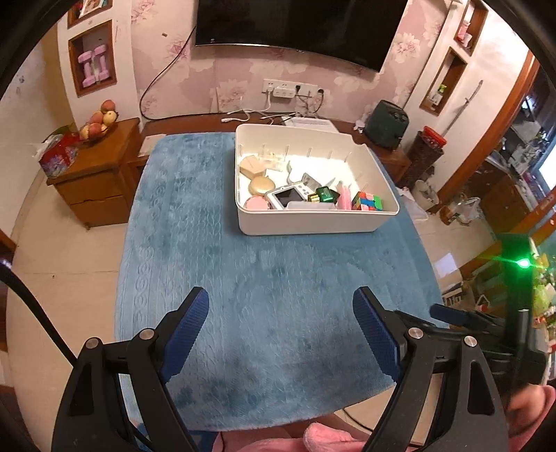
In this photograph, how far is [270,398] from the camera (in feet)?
0.775

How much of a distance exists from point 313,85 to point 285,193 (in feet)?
3.368

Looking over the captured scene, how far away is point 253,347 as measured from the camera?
0.901ft

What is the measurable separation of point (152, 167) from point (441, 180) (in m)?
1.901

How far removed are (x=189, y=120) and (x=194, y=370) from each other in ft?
3.911

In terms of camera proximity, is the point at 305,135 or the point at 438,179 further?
the point at 438,179

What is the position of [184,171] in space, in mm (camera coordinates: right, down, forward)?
(-203, -131, 418)

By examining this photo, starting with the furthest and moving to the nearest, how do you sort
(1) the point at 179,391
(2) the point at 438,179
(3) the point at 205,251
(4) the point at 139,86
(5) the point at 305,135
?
1. (2) the point at 438,179
2. (4) the point at 139,86
3. (5) the point at 305,135
4. (3) the point at 205,251
5. (1) the point at 179,391

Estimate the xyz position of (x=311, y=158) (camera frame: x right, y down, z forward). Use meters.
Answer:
(0.083, -0.187, 0.510)

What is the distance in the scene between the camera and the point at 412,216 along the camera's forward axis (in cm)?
129.1

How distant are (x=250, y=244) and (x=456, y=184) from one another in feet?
5.706

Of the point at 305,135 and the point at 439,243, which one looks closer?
the point at 305,135

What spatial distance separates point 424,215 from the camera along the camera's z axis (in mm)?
1187

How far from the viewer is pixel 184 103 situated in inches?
37.83

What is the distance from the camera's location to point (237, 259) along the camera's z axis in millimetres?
342

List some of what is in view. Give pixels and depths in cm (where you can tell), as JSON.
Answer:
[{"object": "fruit bowl", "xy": [99, 121]}, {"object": "TV", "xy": [302, 24]}, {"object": "white plastic bin", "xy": [312, 222], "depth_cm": 34.8}, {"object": "green box", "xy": [326, 194], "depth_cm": 37.4}, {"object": "colour cube", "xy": [368, 201], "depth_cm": 39.5}, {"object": "dark appliance", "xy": [386, 125], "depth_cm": 108.2}]

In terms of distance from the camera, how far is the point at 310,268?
35.8 cm

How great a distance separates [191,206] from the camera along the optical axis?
378mm
